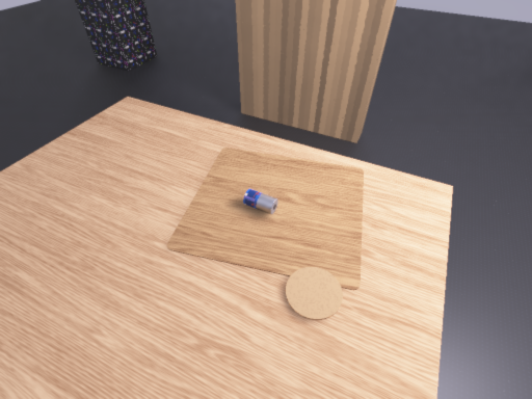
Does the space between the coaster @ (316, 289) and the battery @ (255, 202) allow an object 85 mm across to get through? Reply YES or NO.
YES
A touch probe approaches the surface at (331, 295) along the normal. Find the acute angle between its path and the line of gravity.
approximately 0°
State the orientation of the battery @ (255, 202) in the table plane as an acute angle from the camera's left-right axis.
approximately 27°
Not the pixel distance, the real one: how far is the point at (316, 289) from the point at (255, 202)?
approximately 201 mm
